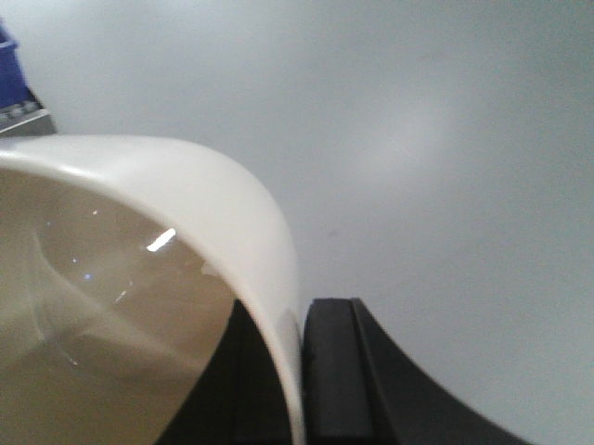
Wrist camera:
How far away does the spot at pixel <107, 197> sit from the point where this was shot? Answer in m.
Estimated at 0.159 m.

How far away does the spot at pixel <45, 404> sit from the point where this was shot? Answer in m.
Estimated at 0.160 m.

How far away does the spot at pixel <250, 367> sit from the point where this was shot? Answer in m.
Estimated at 0.086 m.

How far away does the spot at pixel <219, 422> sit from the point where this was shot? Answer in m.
Estimated at 0.072 m.

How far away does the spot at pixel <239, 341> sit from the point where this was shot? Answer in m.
Estimated at 0.093 m.

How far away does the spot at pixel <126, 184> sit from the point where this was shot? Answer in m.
Estimated at 0.091 m.

